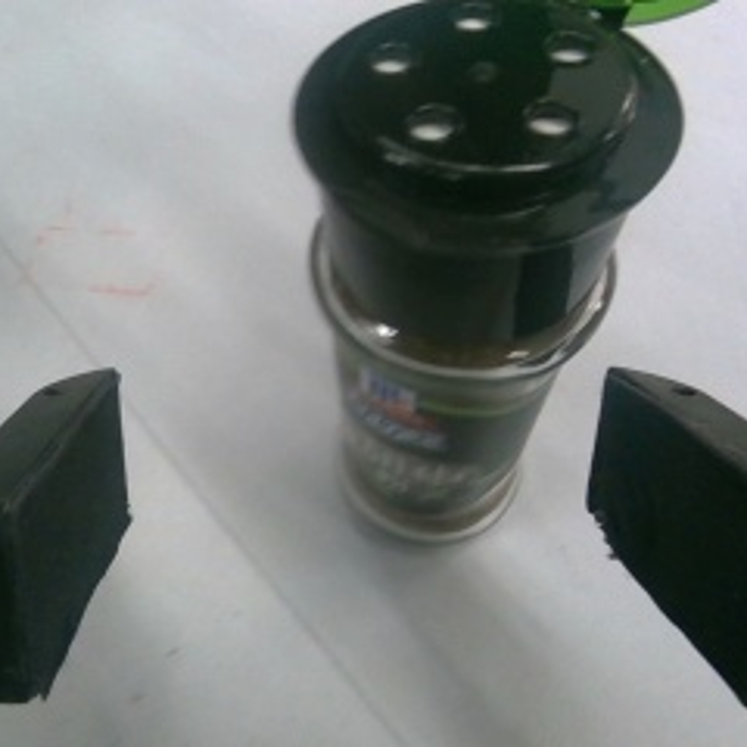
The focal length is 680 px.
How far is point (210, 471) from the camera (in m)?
0.166
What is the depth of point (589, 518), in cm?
15.1
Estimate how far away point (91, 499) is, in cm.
8.3
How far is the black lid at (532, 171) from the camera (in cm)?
7.0
